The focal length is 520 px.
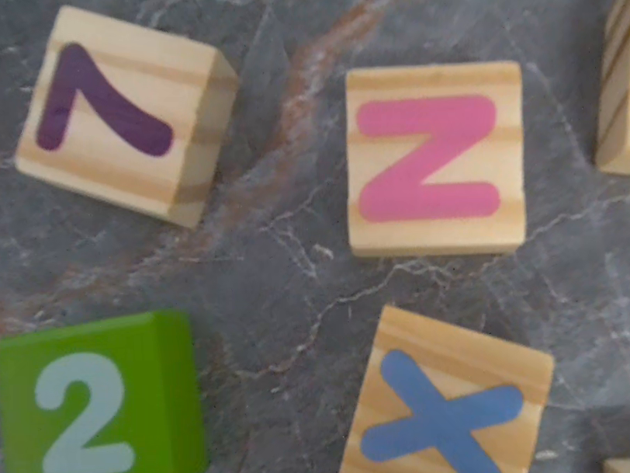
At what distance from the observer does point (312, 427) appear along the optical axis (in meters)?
0.098

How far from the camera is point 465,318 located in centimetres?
9.6

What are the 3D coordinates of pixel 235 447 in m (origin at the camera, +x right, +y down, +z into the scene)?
(-0.015, 0.039, 0.100)

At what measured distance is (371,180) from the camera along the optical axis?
8.9 cm

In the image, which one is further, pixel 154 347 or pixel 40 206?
pixel 40 206

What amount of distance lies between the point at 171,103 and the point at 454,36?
0.055 meters

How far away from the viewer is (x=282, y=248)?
0.104 metres

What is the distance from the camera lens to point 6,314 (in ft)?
0.363

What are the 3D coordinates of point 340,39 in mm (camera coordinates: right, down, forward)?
(6, -36, 108)

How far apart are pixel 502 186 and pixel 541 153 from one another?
0.064ft

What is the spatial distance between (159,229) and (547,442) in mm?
85

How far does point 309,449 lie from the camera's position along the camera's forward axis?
0.321 ft

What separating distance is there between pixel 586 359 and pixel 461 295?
0.026 meters

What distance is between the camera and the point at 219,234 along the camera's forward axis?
4.17 inches

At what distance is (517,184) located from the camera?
86 mm

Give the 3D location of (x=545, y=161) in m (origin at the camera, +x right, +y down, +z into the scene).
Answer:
(0.045, -0.013, 0.099)

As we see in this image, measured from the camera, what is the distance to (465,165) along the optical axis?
8.7cm

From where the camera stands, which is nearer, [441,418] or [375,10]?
[441,418]

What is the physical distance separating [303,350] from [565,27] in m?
0.078

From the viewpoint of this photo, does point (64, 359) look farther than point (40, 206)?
No

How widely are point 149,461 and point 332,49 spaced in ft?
0.261
